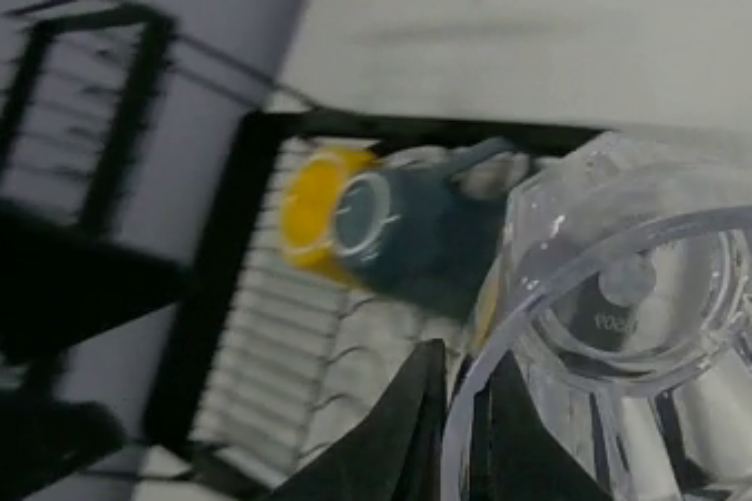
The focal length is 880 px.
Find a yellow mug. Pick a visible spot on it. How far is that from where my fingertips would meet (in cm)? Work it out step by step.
Where the fingertips would meet: at (463, 361), depth ≈ 14.9 cm
Yellow mug: at (312, 192), depth ≈ 56.3 cm
Forward = object depth − fingertip depth = 56.3 − 14.9 = 41.4 cm
Right of the fingertips ≈ -11.2 cm
Down from the fingertips ≈ -5.7 cm
Total distance = √(forward² + right² + down²) = √(41.4² + (-11.2)² + (-5.7)²) = 43.3 cm
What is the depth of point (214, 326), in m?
0.741
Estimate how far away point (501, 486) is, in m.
0.084
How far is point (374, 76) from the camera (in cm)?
74.2
